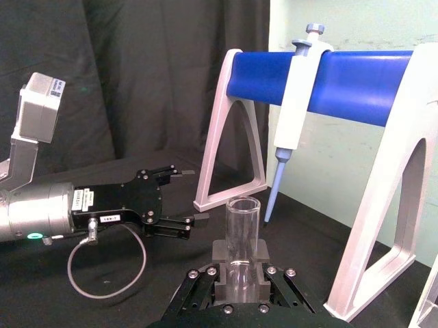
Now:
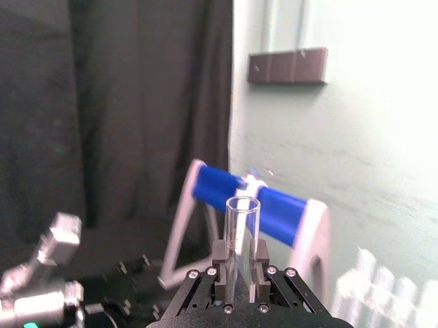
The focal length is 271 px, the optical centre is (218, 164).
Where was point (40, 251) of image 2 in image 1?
[15, 128]
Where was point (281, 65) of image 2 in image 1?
out of view
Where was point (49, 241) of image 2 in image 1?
[19, 108]
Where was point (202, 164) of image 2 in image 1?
[238, 52]
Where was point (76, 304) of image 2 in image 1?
[88, 214]
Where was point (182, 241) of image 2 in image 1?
[218, 168]
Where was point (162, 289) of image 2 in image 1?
[197, 210]
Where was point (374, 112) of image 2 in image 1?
out of view
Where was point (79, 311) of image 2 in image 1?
[91, 222]
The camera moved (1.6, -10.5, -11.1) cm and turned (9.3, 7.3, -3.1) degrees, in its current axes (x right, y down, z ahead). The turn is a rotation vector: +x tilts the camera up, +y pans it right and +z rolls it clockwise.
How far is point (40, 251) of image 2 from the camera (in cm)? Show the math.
Match in image 1: (15, 128)
Lens distortion: small
With the camera's turn undone = (15, 128) rotated by (-9.3, -7.3, 3.1) degrees = (-40, 158)
Shift in y = 158 - 251 = -93 px
Pixels from centre = 158 - 164 = -6 px
Depth = (focal length · move down - pixels from centre · move ahead) / shift = (271 · (-10.5) - (-6) · (-11.1)) / (-93) = (-2845.5 - 66.6) / (-93) = -2912.1 / (-93) = 31.3 cm
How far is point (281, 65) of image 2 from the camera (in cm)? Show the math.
Match in image 1: out of view, so can't triangulate
Estimated depth ≈ 75.9 cm
